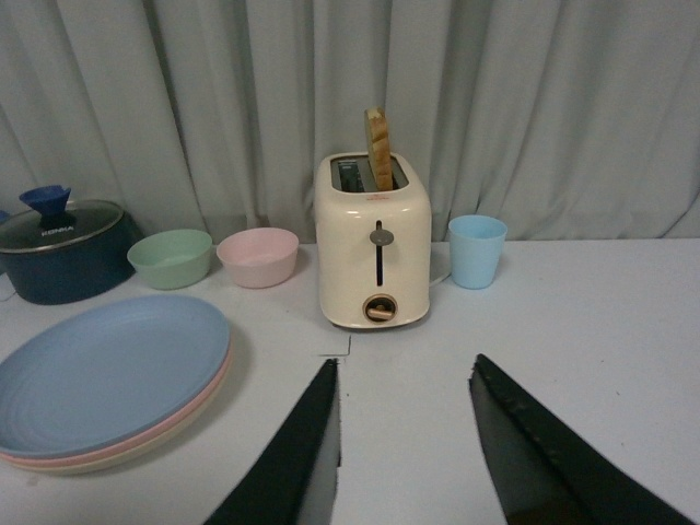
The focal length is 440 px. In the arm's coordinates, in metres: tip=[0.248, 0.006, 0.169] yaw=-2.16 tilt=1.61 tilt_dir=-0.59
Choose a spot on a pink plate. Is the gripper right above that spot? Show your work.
Pink plate: pixel (193, 404)
Where the gripper would land: below the picture
Offset right in the picture ≈ -0.152 m
Offset up in the picture ≈ 0.203 m
Picture right, in the arm's axes = (cos(yaw), sin(yaw)) = (cos(-2.16), sin(-2.16)) = (-0.556, -0.831)
Picture up, in the arm's axes = (-sin(yaw), cos(yaw)) = (0.831, -0.556)
Move = offset right × picture right + offset up × picture up = -0.152 × (-0.556, -0.831) + 0.203 × (0.831, -0.556) = (0.253, 0.013) m
Target = tip + move = (0.248, 0.006) + (0.253, 0.013) = (0.501, 0.019) m
Distance to move = √(0.253² + 0.013²) = 0.253 m
Lined up (within 0.02 m)? 0.253 ≥ 0.02, so no
